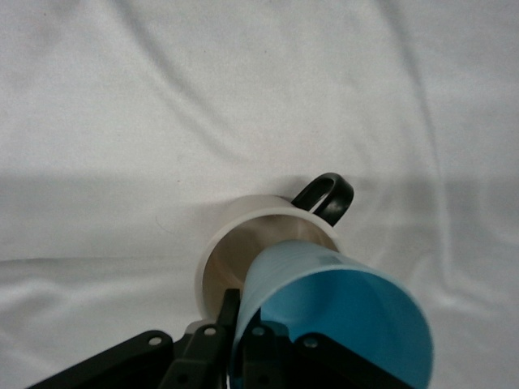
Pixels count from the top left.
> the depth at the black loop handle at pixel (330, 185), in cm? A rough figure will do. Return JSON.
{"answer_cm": 22}
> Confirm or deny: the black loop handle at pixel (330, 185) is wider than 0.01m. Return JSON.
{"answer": true}
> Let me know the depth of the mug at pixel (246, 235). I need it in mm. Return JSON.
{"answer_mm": 259}
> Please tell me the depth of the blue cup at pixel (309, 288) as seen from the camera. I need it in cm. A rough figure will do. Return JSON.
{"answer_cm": 21}
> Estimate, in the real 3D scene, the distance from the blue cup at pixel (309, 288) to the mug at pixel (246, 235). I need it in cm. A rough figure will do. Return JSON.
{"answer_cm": 7}
